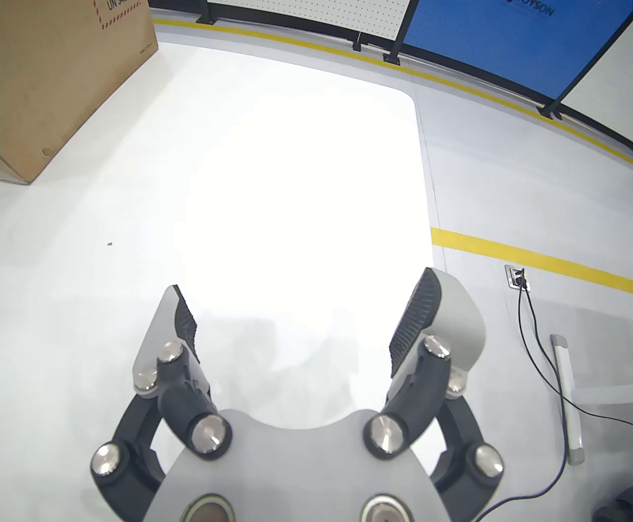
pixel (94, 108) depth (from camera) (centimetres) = 27.0
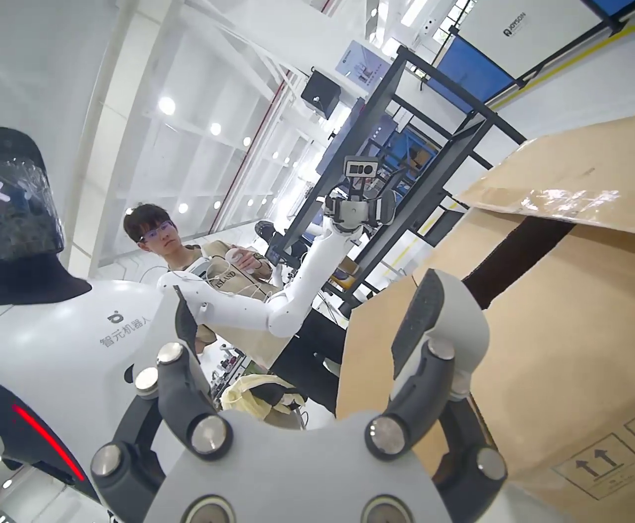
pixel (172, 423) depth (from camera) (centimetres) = 6.3
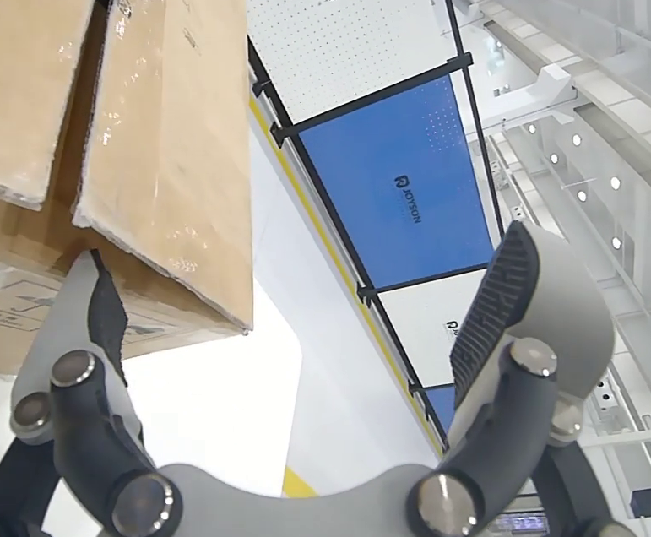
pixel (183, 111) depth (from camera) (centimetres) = 17.5
